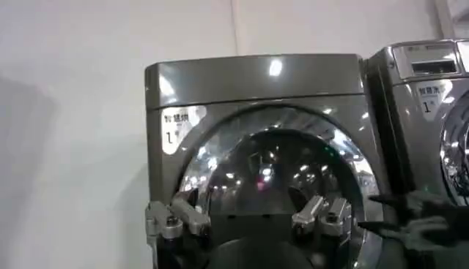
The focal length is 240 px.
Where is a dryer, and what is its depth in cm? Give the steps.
Position in the image: (266, 168)
Endpoints: (148, 162), (380, 161)
Size in pixels = √((380 − 148)² + (162 − 161)²) = 232 px
Real size ≈ 65.1 cm
Depth = focal length × real size / size in pixels = 240 × 65.1 / 232 = 67.3 cm
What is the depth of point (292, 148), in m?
0.670
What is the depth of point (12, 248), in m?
1.148
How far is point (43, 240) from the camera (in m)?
1.171
